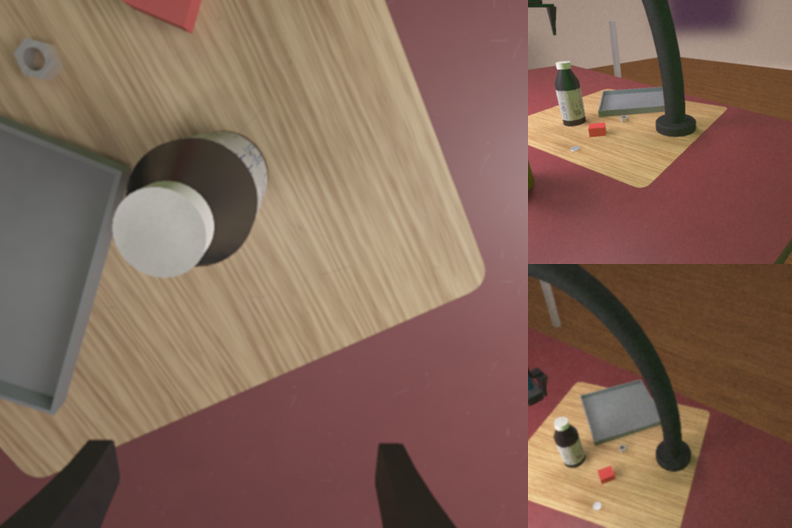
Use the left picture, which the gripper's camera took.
Prompt: What's the depth to the block at pixel (x=167, y=5) in cm? Tell me briefly.
Response: 22.7 centimeters or so.

Prompt: Under 20 centimeters from the camera, the tray at pixel (x=13, y=251)? (Y/N)
Response: N

Prompt: From the camera's point of view, which is nearer: the nut at pixel (x=28, y=61) or the bottle at pixel (x=179, y=215)? Answer in a sentence.
Response: The bottle is the nearer one.

Prompt: depth from camera for the surface at (x=39, y=314)
I need it in cm. Tell me briefly.
Response: 31.3 centimeters.

Prompt: Give the 3D distance separating the surface at (x=39, y=314) and the surface at (x=7, y=477). I need it in cm. Tell me briefly.
Response: Best guess: 16.2 centimeters.

